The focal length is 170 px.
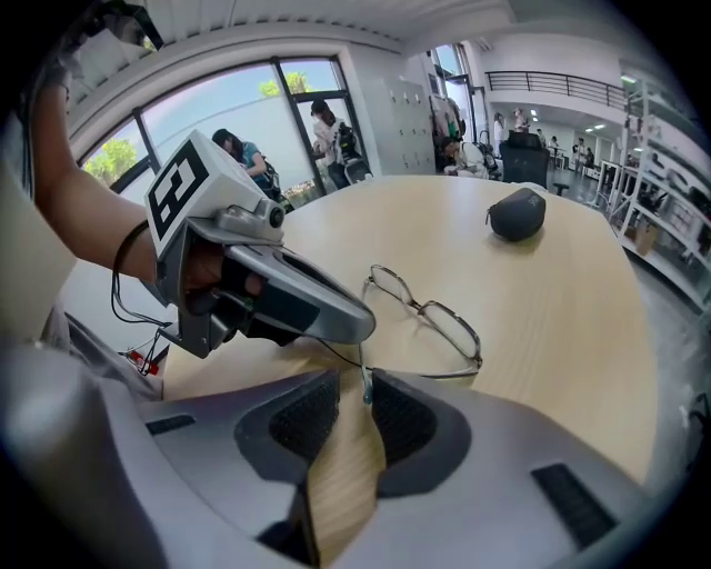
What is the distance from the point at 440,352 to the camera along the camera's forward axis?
0.129 m

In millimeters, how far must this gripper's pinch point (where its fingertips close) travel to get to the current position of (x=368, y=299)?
102

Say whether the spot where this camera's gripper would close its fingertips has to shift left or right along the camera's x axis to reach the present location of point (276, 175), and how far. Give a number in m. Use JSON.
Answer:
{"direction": "left", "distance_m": 0.812}

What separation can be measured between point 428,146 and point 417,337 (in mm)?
3137

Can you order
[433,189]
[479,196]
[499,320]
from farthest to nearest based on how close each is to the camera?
[433,189], [479,196], [499,320]

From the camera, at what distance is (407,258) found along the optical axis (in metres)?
0.232

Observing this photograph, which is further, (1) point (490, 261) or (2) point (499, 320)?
(1) point (490, 261)

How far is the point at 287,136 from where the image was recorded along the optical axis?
165.1 cm

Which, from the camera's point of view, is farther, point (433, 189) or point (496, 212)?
point (433, 189)

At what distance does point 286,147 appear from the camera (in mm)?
1718

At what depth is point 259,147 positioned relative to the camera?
5.086ft

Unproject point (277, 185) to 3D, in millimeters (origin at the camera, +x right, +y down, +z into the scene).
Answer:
(-802, -1056, 1518)

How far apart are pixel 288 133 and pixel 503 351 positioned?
2.705 m

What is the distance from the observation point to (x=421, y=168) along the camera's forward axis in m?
2.189

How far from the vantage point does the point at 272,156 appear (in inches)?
66.54

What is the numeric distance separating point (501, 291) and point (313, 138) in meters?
2.691

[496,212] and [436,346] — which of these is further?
[496,212]

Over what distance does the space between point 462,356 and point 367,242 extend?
23.5 cm

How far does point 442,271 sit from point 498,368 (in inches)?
4.91

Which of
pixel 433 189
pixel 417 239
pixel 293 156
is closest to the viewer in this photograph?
pixel 417 239

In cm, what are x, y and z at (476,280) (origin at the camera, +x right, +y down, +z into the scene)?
(14.0, -0.6, 16.9)

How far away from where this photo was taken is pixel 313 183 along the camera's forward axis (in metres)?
2.126

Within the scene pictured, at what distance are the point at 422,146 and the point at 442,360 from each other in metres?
3.021

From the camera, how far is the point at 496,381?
0.095 metres

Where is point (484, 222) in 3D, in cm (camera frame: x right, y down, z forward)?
(23.5, -11.4, 24.8)

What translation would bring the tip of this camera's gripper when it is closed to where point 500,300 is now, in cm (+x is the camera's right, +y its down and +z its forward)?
(15.8, -3.8, 3.5)
